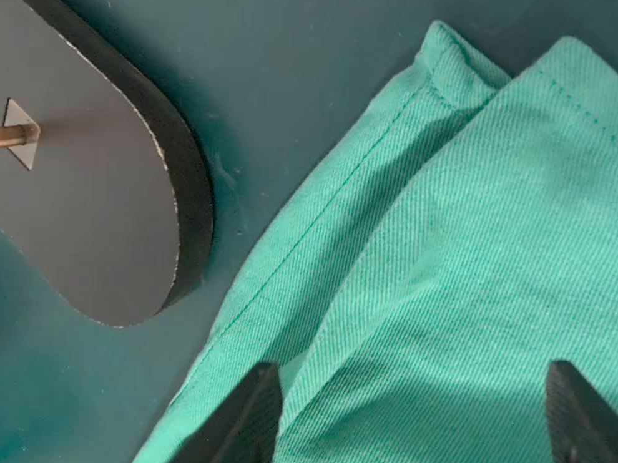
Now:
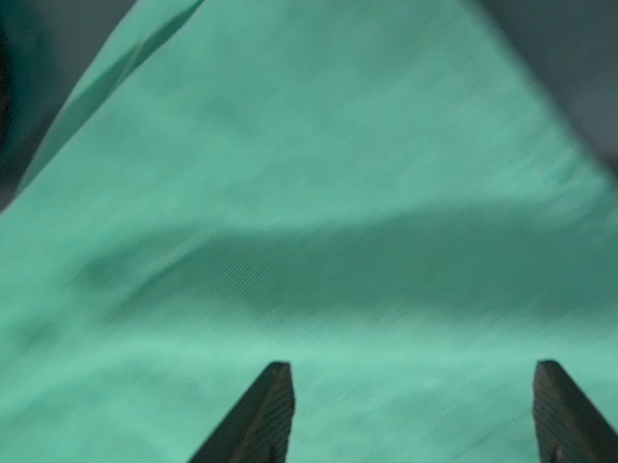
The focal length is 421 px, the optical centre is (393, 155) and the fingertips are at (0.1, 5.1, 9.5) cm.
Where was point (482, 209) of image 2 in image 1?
out of view
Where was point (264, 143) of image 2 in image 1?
[459, 300]
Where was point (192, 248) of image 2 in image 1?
[378, 391]
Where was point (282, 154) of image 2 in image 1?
[478, 313]
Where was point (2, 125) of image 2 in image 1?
[208, 246]
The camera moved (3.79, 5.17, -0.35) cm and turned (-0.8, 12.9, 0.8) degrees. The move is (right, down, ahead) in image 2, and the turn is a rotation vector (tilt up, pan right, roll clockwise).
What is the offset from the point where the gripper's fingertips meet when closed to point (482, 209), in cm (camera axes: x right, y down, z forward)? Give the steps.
In image 1: out of view, so can't triangulate
Depth ≈ 15.2 cm
Right of the camera ≈ 3.2 cm
Down from the camera ≈ 1.8 cm
Offset = (right, down, depth) - fingertips = (3.2, 1.8, 15.2) - (0.1, 5.1, 9.5) = (3.1, -3.3, 5.7) cm
Between the fingers? no
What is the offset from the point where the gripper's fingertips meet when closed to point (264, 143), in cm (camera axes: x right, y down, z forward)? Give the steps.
In image 1: (459, 300)
Lens distortion: small
Corrected for the turn = (459, 300) rotated by (0.8, -12.9, -0.8) degrees = (365, 292)
Shift in y = 292 - 143 = 149 px
Pixels from centre = 292 - 155 = 137 px
Depth = (focal length × move down - pixels from centre × move ahead) / shift = (421 × 5.17 - 137 × (-0.35)) / 149 = (2176.57 - (-47.95)) / 149 = 2224.52 / 149 = 14.9 cm
Right of the camera = (x - centre x) × depth / focal length = (264 - 393) × 14.9 / 421 = -4.6 cm
Down from the camera = (y - centre y) × depth / focal length = (143 - 155) × 14.9 / 421 = -0.4 cm
Offset = (right, down, depth) - fingertips = (-4.6, -0.4, 14.9) - (0.1, 5.1, 9.5) = (-4.7, -5.5, 5.4) cm
Between the fingers? no
